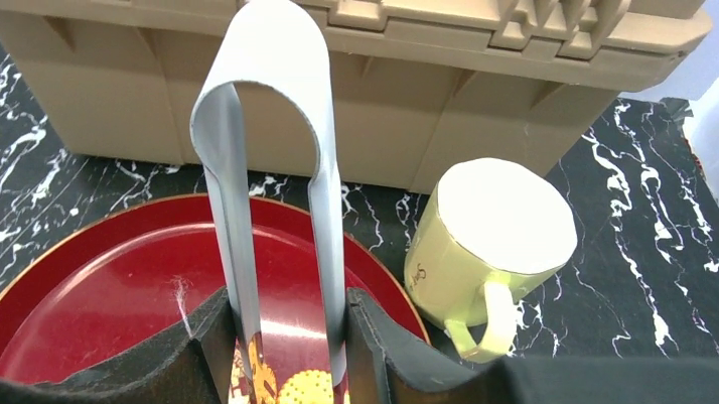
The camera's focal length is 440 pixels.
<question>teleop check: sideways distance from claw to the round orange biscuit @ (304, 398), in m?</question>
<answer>right 0.003</answer>
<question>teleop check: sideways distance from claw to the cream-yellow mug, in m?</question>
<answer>right 0.111</answer>
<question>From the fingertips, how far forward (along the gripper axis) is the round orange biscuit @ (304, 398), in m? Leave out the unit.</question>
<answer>0.023</answer>
